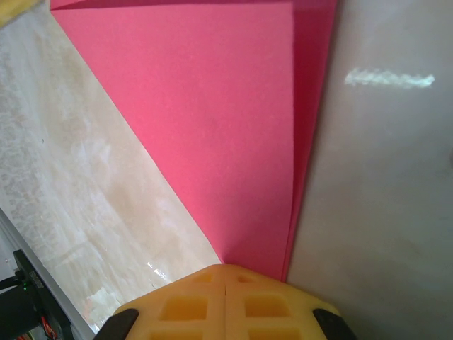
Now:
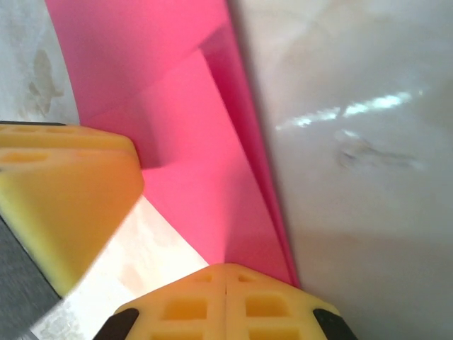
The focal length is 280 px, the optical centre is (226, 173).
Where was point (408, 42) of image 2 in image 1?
out of view
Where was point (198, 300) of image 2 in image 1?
moved
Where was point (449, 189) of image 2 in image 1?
out of view
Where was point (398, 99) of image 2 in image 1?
out of view
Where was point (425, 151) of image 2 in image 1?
out of view
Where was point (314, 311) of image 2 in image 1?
on the gripper
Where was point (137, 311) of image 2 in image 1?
on the gripper
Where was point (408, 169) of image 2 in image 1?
out of view
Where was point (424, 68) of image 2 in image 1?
out of view
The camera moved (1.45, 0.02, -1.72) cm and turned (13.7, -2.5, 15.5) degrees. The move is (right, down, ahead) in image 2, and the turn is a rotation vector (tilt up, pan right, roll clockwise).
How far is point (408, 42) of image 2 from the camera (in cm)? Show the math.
In image 1: out of view, so can't triangulate
Depth by eye ≈ 4.8 cm
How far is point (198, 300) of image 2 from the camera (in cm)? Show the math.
In image 1: it moved, so can't triangulate
Depth by eye ≈ 7.0 cm
